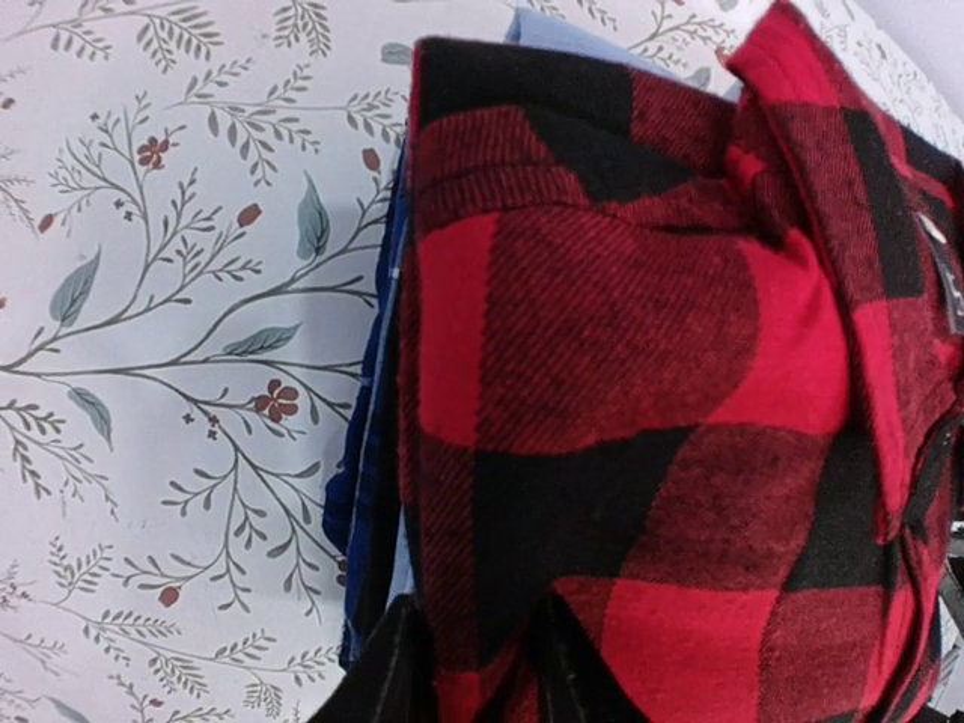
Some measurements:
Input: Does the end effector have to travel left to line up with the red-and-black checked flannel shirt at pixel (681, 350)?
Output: Nope
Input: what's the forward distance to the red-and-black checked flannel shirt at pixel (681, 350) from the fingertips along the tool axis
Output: I'd say 1.4 cm.
